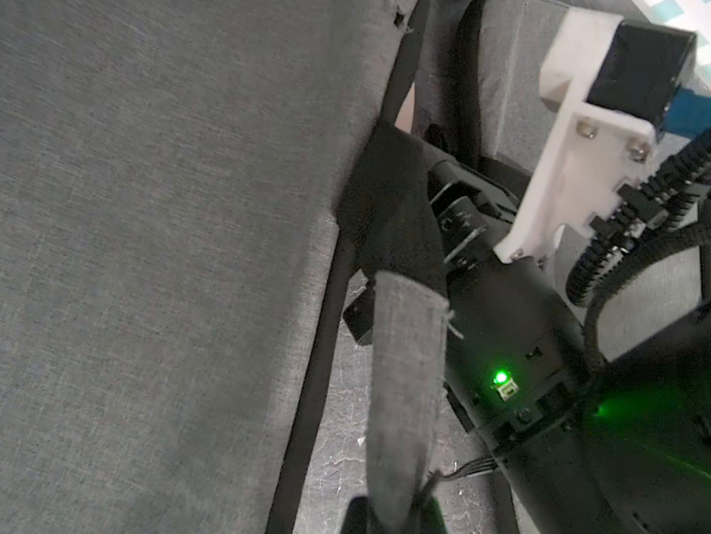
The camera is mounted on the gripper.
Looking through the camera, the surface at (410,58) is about 0.257 m away.
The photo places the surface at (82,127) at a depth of 0.193 m.
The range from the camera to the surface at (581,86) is 0.163 m.
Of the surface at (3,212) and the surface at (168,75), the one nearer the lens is the surface at (3,212).
